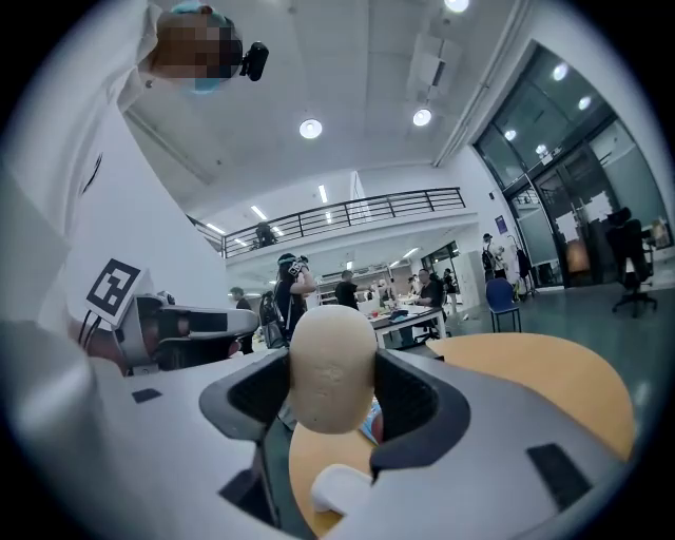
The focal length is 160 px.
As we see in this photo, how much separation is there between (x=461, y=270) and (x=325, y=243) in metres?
4.193

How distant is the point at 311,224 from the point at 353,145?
2748mm

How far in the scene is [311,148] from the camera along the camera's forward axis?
13.000ft

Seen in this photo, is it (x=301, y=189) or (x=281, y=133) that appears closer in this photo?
(x=281, y=133)

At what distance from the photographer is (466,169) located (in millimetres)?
3324

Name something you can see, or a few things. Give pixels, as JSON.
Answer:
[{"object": "dish", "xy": [344, 487]}]

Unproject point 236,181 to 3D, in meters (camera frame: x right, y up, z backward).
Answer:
(-3.097, 2.785, -4.111)

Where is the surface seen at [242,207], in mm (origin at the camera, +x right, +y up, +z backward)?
(-3474, 2364, -5152)

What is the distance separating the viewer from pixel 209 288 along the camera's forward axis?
1.742 m

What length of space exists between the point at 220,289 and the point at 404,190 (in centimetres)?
491.2

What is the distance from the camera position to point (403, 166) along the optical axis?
4224mm

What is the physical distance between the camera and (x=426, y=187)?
4044 mm

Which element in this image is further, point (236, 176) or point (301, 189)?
point (301, 189)

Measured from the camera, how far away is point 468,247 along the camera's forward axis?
4126 millimetres

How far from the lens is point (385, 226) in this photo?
12.034 feet

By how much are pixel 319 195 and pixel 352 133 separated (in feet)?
8.377

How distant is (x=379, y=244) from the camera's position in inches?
160.41
